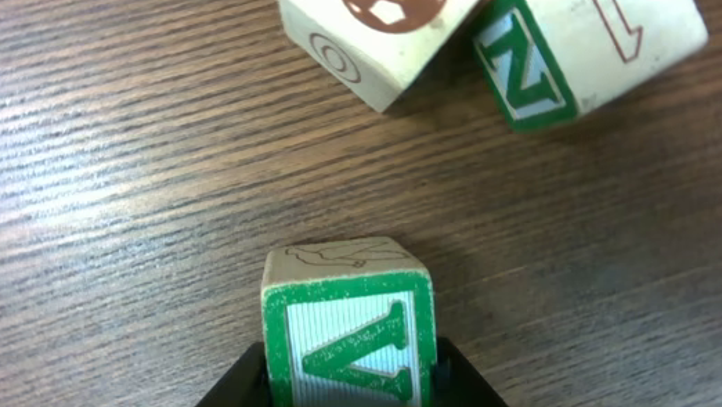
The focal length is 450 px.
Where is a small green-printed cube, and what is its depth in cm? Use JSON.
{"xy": [347, 288], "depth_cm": 8.0}
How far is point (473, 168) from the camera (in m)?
0.115
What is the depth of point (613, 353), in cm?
12.0
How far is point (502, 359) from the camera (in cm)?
11.8
